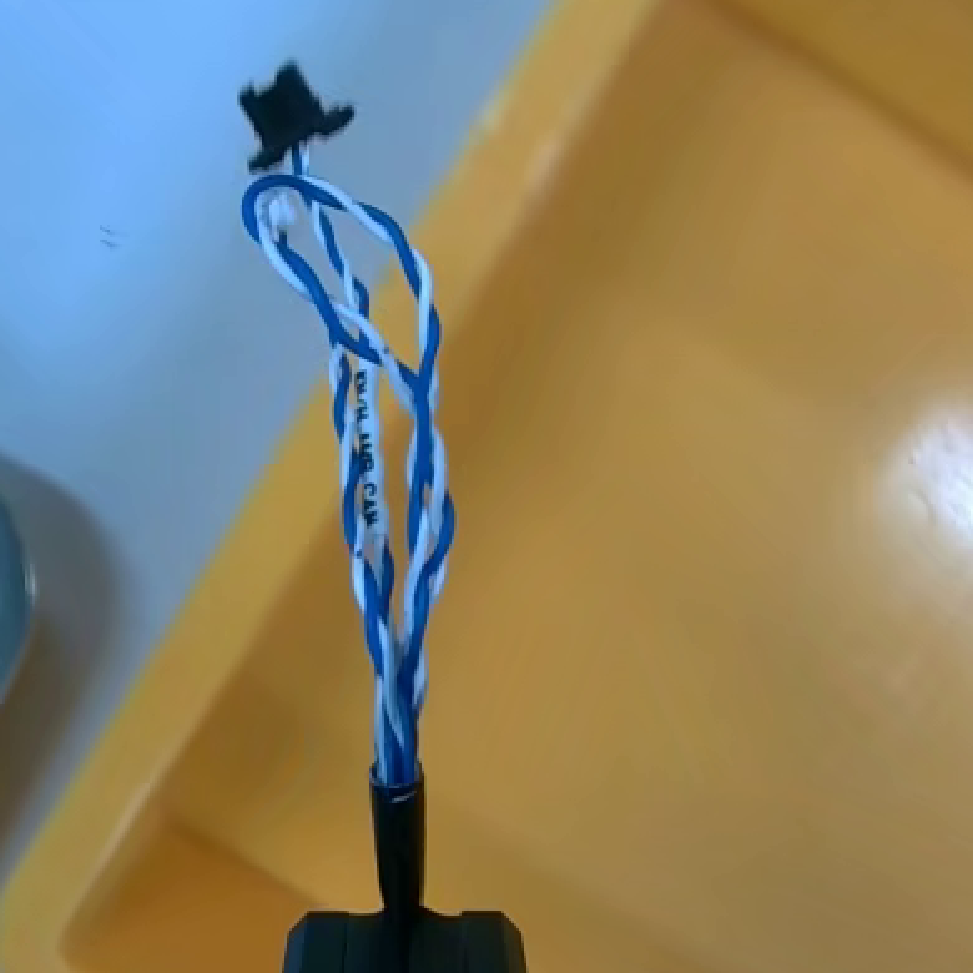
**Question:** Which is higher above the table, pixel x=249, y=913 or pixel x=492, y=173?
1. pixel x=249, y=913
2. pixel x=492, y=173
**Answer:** 2

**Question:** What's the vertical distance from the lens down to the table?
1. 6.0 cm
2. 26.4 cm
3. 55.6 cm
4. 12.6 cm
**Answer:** 2

